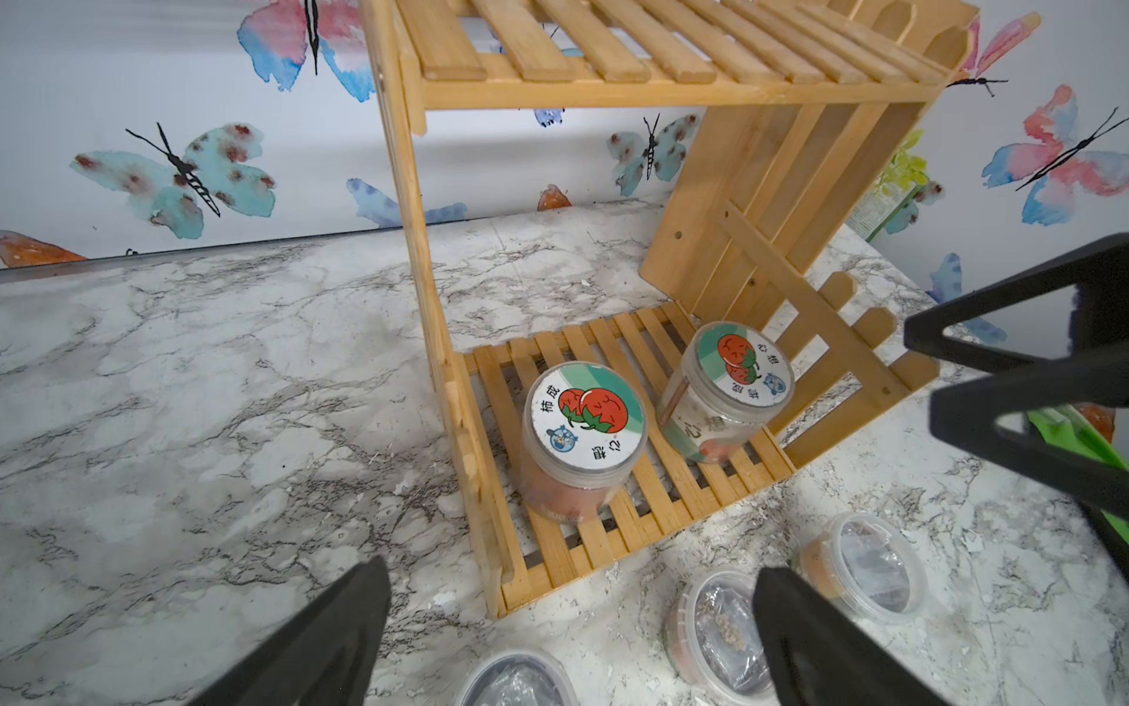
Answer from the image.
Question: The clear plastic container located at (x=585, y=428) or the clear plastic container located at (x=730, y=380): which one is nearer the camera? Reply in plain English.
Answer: In the comparison between the clear plastic container located at (x=585, y=428) and the clear plastic container located at (x=730, y=380), the closer to the camera is the clear plastic container located at (x=585, y=428).

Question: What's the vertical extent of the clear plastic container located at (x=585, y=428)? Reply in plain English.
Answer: As it sits, the clear plastic container located at (x=585, y=428) is 0.108 m tall.

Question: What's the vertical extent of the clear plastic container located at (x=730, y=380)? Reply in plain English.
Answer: In this pose, the height of the clear plastic container located at (x=730, y=380) is 0.109 m.

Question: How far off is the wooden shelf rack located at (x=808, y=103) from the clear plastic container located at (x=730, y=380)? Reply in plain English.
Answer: Going straight from the clear plastic container located at (x=730, y=380) to the wooden shelf rack located at (x=808, y=103) covers 0.167 m.

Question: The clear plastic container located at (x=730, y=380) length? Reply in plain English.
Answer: The longest side of the clear plastic container located at (x=730, y=380) is approximately 0.113 m.

